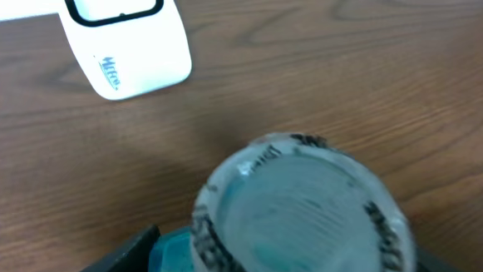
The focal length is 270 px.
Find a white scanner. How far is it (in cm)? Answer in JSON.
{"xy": [125, 34], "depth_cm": 21.1}
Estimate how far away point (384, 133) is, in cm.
26.4
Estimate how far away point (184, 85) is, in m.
0.270
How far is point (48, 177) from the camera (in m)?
0.213
